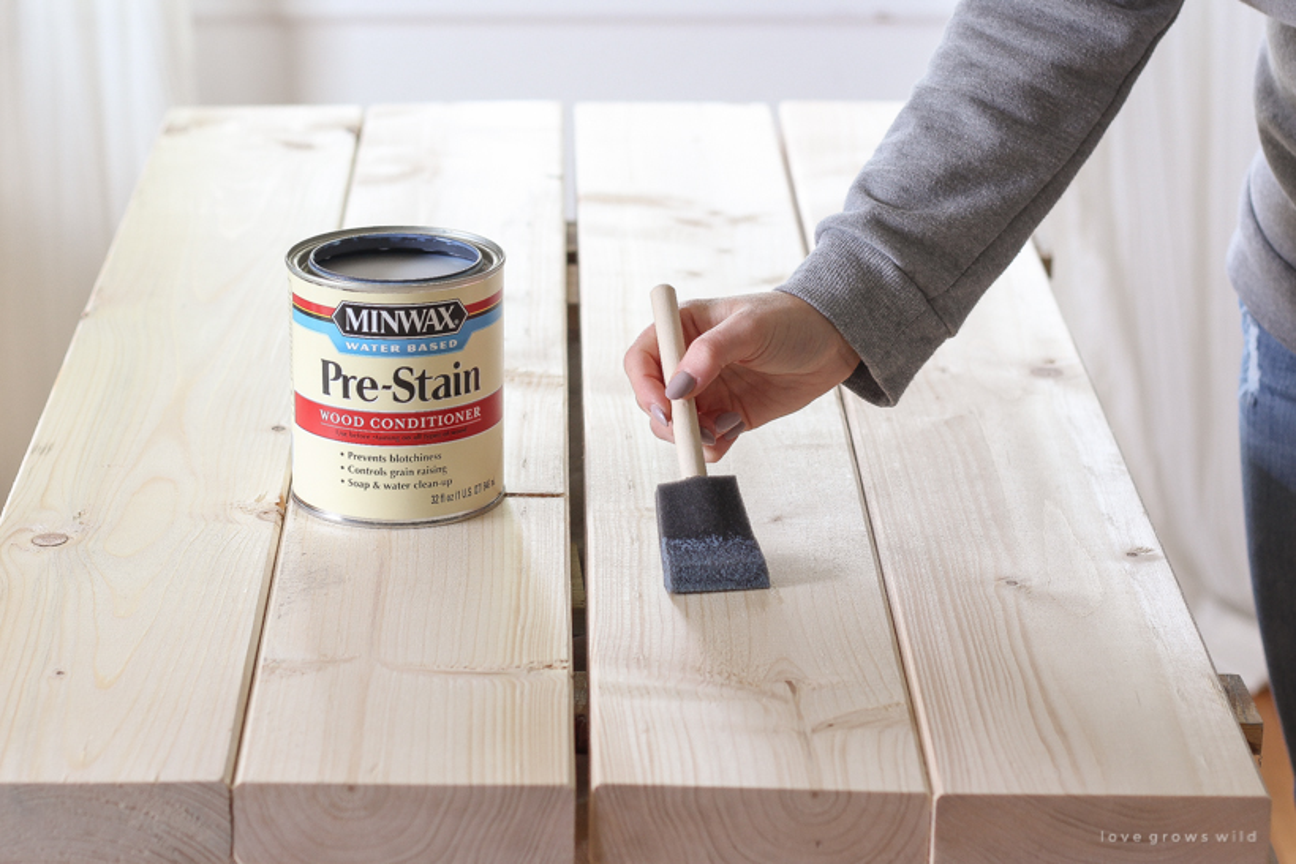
Looking at the picture, what's the actual width of the metal can at x=399, y=373?
Answer: The width of the metal can at x=399, y=373 is 4.1 in.
Let me know the depth of the metal can at x=399, y=373.
Answer: Seen from the camera, the metal can at x=399, y=373 lies at a depth of 39.7 in.
